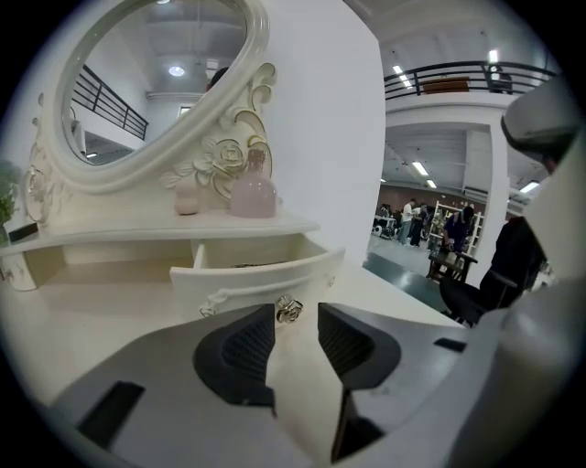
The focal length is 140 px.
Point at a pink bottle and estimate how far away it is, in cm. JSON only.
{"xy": [252, 194], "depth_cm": 19.4}
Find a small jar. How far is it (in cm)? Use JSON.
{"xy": [187, 197], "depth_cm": 17.1}
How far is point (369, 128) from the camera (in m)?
0.44
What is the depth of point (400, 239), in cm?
418.5
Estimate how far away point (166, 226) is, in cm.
12.1
